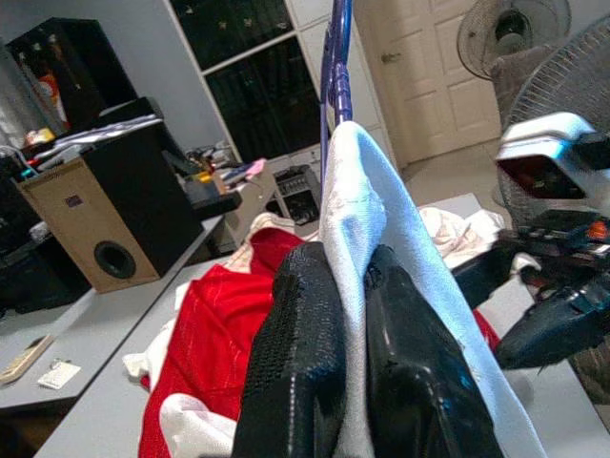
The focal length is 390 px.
Q1. Of the two, pixel (496, 74) and pixel (420, 311), which one is farther back?
A1. pixel (496, 74)

Q2. What is the distance between the camera and pixel (135, 354) in meters? Leave out the unit.
A2. 0.665

Q3. Given pixel (397, 243) and pixel (23, 347), return the one closer to the camera.
A3. pixel (397, 243)

Q4. Would you say pixel (76, 352) lies more than 1m from where the camera is?
A4. no

Q5. If I'm looking through this camera, how far away is pixel (104, 376) in meters? Leave out the unit.
A5. 0.676

Q6. Length of the straight line joining pixel (135, 354) and pixel (76, 352) in meters? Leave out the unit.
A6. 0.220

